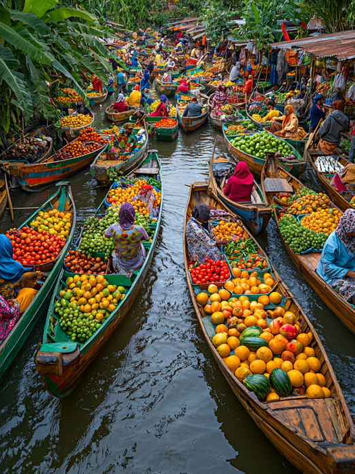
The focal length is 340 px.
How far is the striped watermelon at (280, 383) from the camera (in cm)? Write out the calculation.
Edge pixels: (280, 368), (280, 396)
Actual size ≈ 30.9 cm
Size in the image = 396 − 368 = 28 px
Depth = focal length × actual size / size in the image = 340 × 30.9 / 28 = 375.2 cm
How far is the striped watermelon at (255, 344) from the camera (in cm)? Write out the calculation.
Edge pixels: (239, 343), (268, 343)
Actual size ≈ 36.1 cm
Size in the image = 268 − 239 = 29 px
Depth = focal length × actual size / size in the image = 340 × 36.1 / 29 = 423.2 cm
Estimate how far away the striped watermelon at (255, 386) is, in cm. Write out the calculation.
Edge pixels: (247, 375), (267, 394)
Actual size ≈ 31.4 cm
Size in the image = √((267 − 247)² + (394 − 375)²) = 28 px
Depth = focal length × actual size / size in the image = 340 × 31.4 / 28 = 381.3 cm
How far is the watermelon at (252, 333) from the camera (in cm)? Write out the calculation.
Edge pixels: (239, 337), (262, 331)
Actual size ≈ 31.9 cm
Size in the image = √((262 − 239)² + (337 − 331)²) = 24 px
Depth = focal length × actual size / size in the image = 340 × 31.9 / 24 = 451.9 cm
